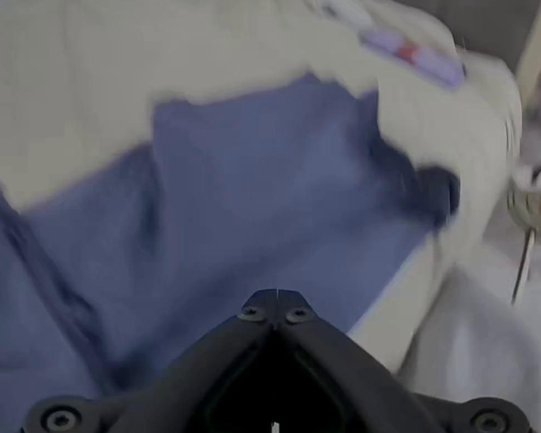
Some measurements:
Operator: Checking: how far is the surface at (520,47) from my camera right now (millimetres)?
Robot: 322 mm.
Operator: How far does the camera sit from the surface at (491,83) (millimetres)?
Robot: 345 mm.
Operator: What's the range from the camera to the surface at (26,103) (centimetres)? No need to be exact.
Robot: 21 cm.
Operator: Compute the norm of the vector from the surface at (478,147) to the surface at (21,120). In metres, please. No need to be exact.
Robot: 0.44 m.
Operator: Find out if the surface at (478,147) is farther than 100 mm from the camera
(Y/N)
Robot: Y.
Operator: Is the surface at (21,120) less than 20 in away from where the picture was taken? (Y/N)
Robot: Y.
